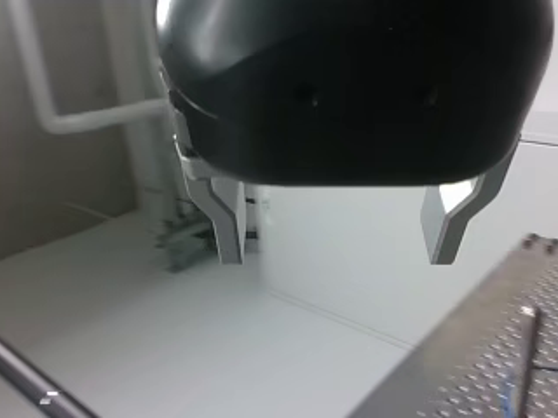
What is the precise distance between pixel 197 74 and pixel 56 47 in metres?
2.496

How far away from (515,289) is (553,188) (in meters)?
0.648

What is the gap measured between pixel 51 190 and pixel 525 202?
2.111 metres

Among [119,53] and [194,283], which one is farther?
[119,53]

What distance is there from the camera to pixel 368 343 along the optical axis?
1656mm

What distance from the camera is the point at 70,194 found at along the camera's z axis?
8.601ft

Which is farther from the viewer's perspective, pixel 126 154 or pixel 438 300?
pixel 126 154

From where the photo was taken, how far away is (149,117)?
2.004 meters

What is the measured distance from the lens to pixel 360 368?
5.084 ft

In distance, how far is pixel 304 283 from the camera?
71.22 inches

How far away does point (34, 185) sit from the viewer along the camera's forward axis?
247.8 centimetres

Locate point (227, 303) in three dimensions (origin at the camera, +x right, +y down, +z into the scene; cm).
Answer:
(-18.7, 34.6, 192.2)

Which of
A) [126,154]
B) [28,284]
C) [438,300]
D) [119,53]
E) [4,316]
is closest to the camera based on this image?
[438,300]

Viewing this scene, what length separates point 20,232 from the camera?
8.128ft

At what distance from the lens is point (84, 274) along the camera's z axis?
220.0 centimetres

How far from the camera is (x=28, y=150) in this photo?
95.72 inches

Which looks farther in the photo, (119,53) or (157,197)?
(119,53)

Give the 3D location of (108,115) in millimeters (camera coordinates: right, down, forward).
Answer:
(-568, -311, 1809)

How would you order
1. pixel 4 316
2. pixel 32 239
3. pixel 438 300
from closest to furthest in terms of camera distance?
pixel 438 300, pixel 4 316, pixel 32 239

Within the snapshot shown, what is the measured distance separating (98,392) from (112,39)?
4.992 ft

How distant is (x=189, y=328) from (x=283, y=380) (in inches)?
17.05

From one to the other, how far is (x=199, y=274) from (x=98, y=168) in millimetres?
929

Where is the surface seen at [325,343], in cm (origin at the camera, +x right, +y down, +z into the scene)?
(14.7, 43.0, 166.7)
